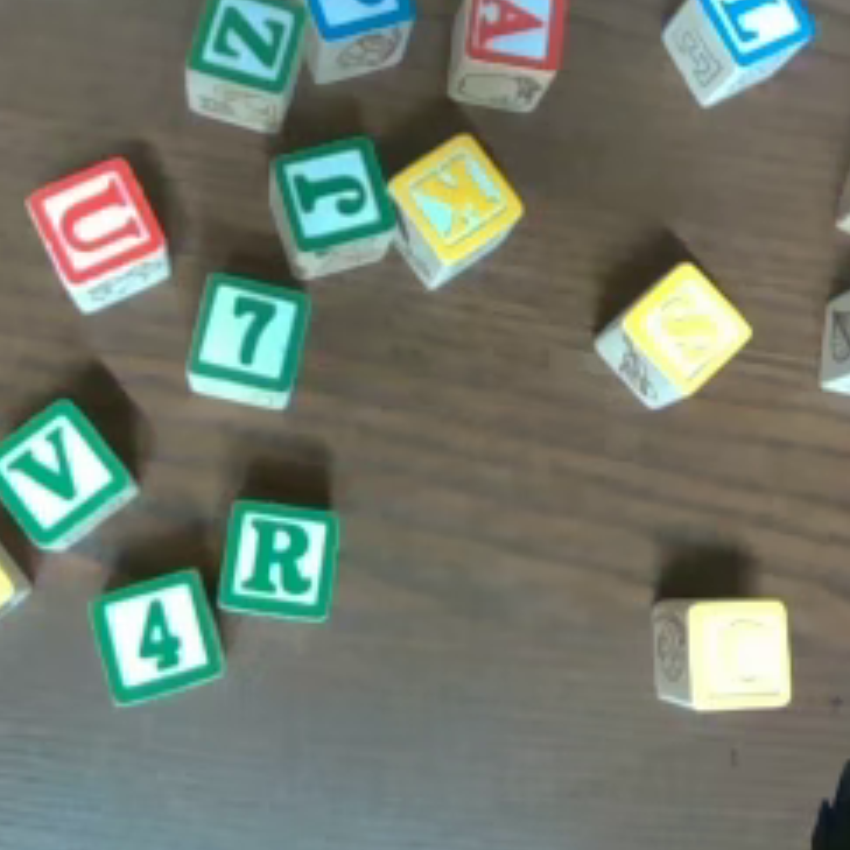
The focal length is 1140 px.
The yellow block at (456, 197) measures 3.0 cm across.
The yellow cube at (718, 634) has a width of 3.7 cm.
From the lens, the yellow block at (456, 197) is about 33.2 cm away.
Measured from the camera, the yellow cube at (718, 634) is 32.4 cm away.
